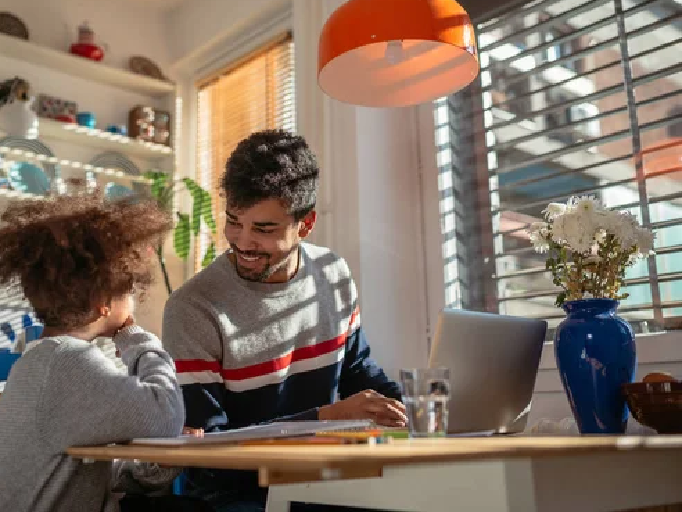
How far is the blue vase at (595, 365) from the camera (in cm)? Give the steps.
Endpoints: (592, 298), (600, 434)
Real size: about 24.4 cm
Size in the image = sqrt((600 - 592)^2 + (434 - 298)^2) = 136 px
Focal length: about 760 px
Distance = focal length * real size / size in the image = 760 * 24.4 / 136 = 136.4 cm
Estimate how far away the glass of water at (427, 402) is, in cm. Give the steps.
Endpoints: (424, 368), (424, 436)
Real size: about 8.8 cm
Size in the image = 436 - 368 = 68 px
Distance = focal length * real size / size in the image = 760 * 8.8 / 68 = 98.4 cm
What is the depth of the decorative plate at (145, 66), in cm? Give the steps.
Endpoints: (127, 66), (167, 78)
Real size: about 21.7 cm
Size in the image = sqrt((167 - 127)^2 + (78 - 66)^2) = 42 px
Distance = focal length * real size / size in the image = 760 * 21.7 / 42 = 392.7 cm
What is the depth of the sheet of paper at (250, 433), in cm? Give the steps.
Endpoints: (131, 443), (371, 422)
Real size: about 31.0 cm
Size in the image = sqrt((371 - 131)^2 + (443 - 422)^2) = 241 px
Distance = focal length * real size / size in the image = 760 * 31.0 / 241 = 97.8 cm
